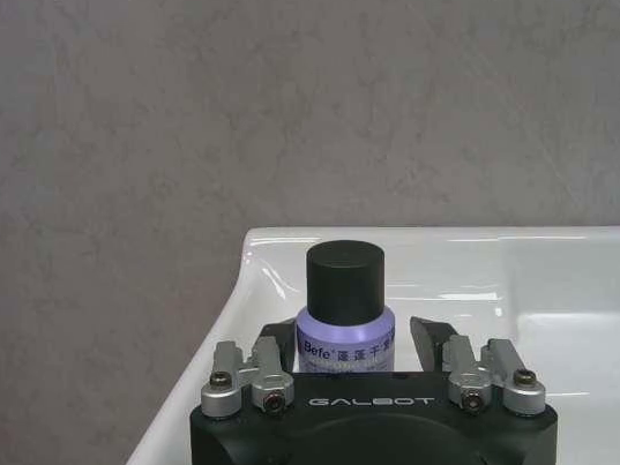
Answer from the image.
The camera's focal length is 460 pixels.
From the camera, how far is the point at 267,166, in inches? Number only.
15.1
From the camera, how far is the small purple bottle at pixel 348,321, in inches? Number only.
7.3
From the camera, how far is the point at 598,204, in inches? Number only.
14.3
From the camera, how far is the point at 5,413, in inches? Number only.
20.3
From the camera, how far is the point at 259,231, in inches? Number only.
15.5
From the camera, how far is the point at 523,270, in inches? Number only.
14.1
